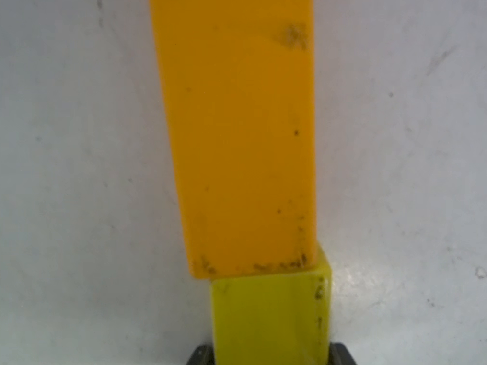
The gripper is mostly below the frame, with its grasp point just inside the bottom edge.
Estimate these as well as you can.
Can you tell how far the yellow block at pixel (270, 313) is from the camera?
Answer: From the viewpoint of this photo, the yellow block at pixel (270, 313) is 7.3 centimeters away.
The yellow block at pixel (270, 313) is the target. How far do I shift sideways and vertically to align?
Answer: The alignment correction needed for the yellow block at pixel (270, 313) in the tool frame is 0.2 centimeters to the right and 2.9 centimeters up.
